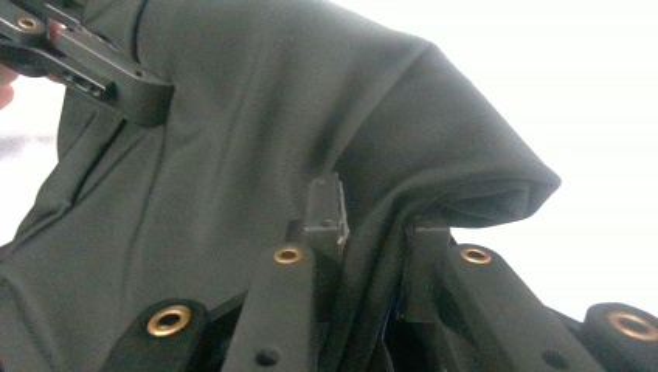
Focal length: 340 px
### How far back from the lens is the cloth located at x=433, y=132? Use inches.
4in

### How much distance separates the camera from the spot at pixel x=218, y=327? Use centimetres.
6cm

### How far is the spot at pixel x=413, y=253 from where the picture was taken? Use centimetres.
8cm

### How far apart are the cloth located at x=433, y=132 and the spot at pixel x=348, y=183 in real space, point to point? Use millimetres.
28mm

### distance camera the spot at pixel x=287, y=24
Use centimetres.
12cm

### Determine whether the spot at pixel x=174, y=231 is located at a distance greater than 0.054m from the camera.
yes

